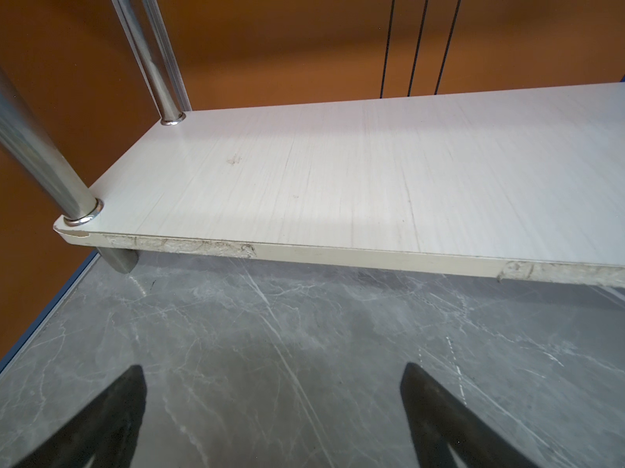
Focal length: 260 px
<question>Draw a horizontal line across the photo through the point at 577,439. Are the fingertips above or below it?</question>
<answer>The fingertips appear above the point at 577,439 in the photo.</answer>
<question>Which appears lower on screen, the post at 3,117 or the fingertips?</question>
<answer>The fingertips are lower in the picture.</answer>
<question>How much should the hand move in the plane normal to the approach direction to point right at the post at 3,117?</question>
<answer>It's 0.16 meters left and 0.07 meters up.</answer>
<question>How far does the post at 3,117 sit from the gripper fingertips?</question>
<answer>I'd put it at 0.21 meters.</answer>
